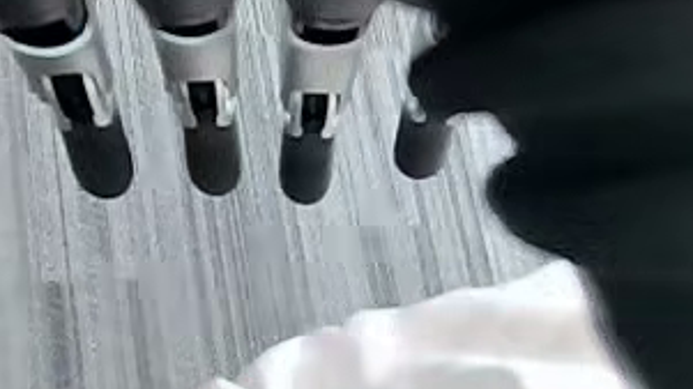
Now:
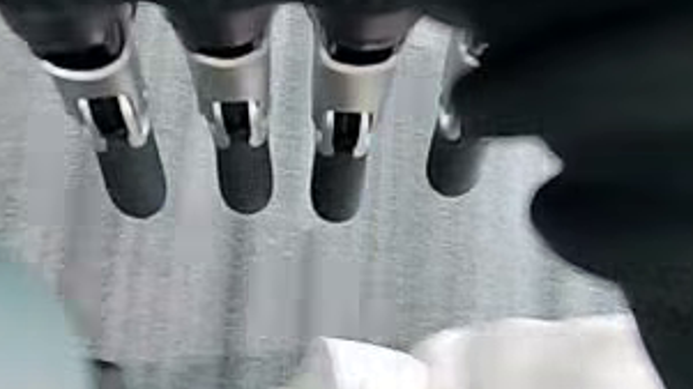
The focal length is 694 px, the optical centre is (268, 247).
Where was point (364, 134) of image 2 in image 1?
moved
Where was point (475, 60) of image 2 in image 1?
on the gripper
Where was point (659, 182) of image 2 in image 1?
on the gripper
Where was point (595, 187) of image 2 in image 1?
on the gripper
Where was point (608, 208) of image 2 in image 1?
on the gripper
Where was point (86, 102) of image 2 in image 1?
on the gripper
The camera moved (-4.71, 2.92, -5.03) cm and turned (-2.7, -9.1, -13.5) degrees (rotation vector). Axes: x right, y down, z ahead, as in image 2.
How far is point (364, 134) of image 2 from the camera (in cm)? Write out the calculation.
Match in image 1: it moved, so can't triangulate
Depth ≈ 17.2 cm
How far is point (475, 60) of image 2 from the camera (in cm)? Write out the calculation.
Match in image 1: it moves with the camera, so can't triangulate
Depth ≈ 7.3 cm
